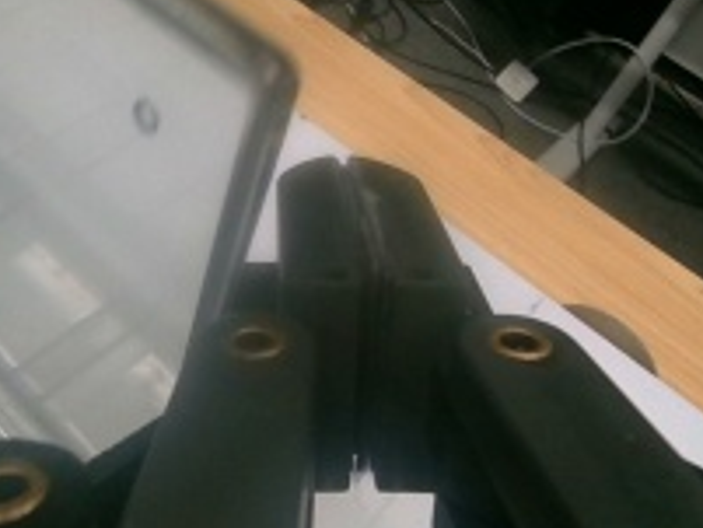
Checking the spot at pixel <15, 456> against the spot at pixel <540, 120>, the one with less depth is the spot at pixel <15, 456>.
The spot at pixel <15, 456> and the spot at pixel <477, 218> sit about 0.296 m from each other.
The spot at pixel <585, 47> lies at a distance from the spot at pixel <540, 120> of about 0.173 m.
Of the spot at pixel <320, 5> and the spot at pixel <337, 466>, the one nearer the lens is the spot at pixel <337, 466>.
